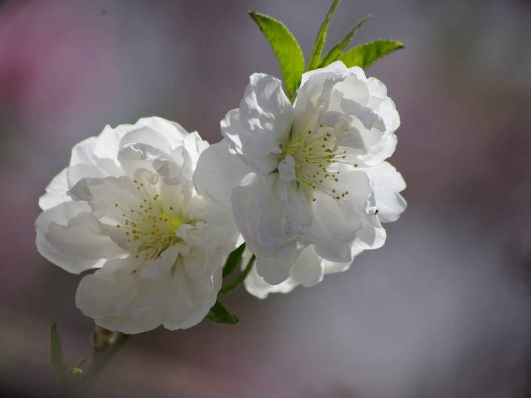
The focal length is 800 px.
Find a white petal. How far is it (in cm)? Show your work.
Position in the image: (124, 297)
Edges: (77, 290), (170, 304)
Size in the image = √((170 − 77)² + (304 − 290)²) = 94 px
Actual size ≈ 1.8 cm
Distance = focal length × actual size ÷ size in the image = 800 × 1.8 ÷ 94 = 15.3 cm
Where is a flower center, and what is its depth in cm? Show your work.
Position in the image: (149, 222)
Edges: (141, 182), (156, 257)
Size in the image = √((156 − 141)² + (257 − 182)²) = 76 px
Actual size ≈ 1.5 cm
Distance = focal length × actual size ÷ size in the image = 800 × 1.5 ÷ 76 = 15.8 cm
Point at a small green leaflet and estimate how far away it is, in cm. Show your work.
Position in the image: (283, 50)
Edges: (263, 14), (298, 87)
Size in the image = √((298 − 263)² + (87 − 14)²) = 81 px
Actual size ≈ 1.6 cm
Distance = focal length × actual size ÷ size in the image = 800 × 1.6 ÷ 81 = 15.8 cm
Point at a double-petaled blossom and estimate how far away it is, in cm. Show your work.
Position in the image: (306, 173)
Edges: (262, 296), (342, 64)
Size in the image = √((342 − 262)² + (296 − 64)²) = 245 px
Actual size ≈ 4.7 cm
Distance = focal length × actual size ÷ size in the image = 800 × 4.7 ÷ 245 = 15.3 cm
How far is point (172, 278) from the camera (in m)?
0.15
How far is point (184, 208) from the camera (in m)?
0.16
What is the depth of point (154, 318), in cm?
15.1
